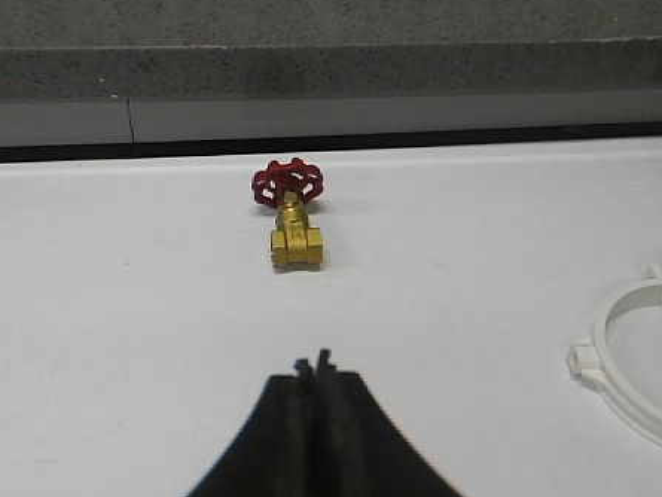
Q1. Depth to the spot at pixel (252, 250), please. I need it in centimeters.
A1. Roughly 51.1 cm from the viewpoint.

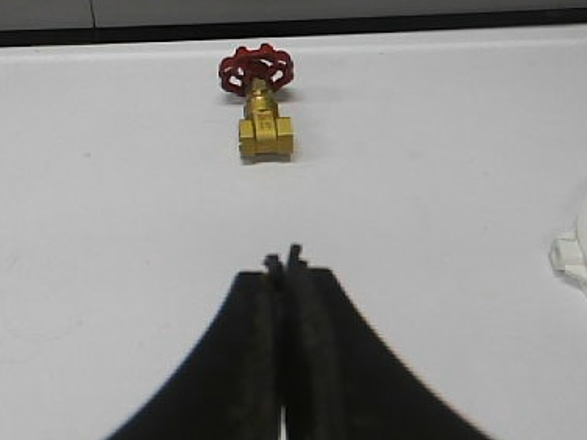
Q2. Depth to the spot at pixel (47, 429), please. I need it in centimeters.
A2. Roughly 37.6 cm from the viewpoint.

